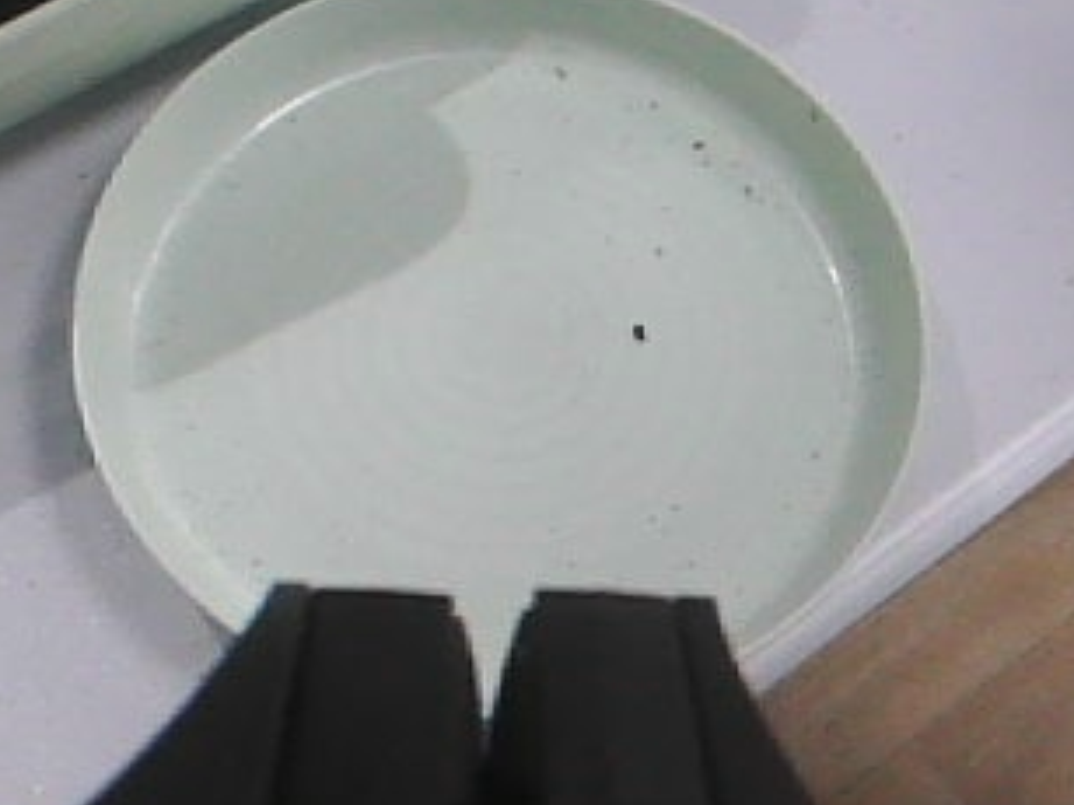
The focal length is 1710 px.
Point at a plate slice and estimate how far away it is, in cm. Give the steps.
Location: (488, 288)
Edges: (91, 234), (915, 415)
Span in pixels = √((915 - 91)² + (415 - 234)²) = 844 px
Actual span ≈ 18.4 cm
Distance = focal length · actual span / span in pixels = 1710 · 18.4 / 844 = 37.3 cm
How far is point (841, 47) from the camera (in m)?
0.436
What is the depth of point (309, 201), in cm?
39.9
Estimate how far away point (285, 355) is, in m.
0.381
